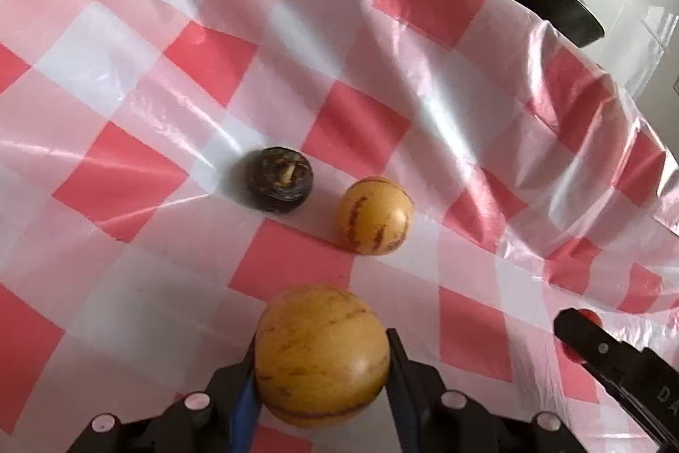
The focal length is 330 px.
Question: the dark brown wrinkled fruit at (280, 176), width
[A] 3.8cm [B] 1.9cm
Answer: [A]

Question: From this vantage point, how far off is the dark brown wrinkled fruit at (280, 176)?
[A] 8.7cm [B] 17.5cm
Answer: [B]

